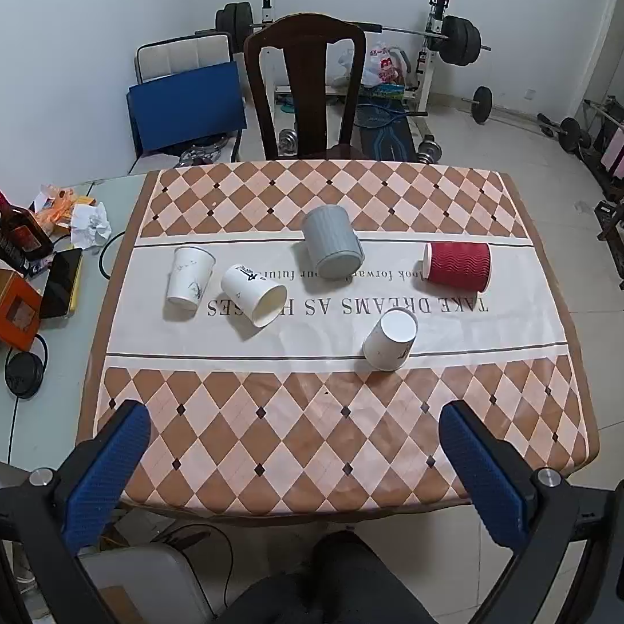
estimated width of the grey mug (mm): 80
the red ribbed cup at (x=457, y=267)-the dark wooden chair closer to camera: red ribbed cup
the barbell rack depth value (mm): 1513
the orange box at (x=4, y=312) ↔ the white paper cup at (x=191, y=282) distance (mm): 353
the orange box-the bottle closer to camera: orange box
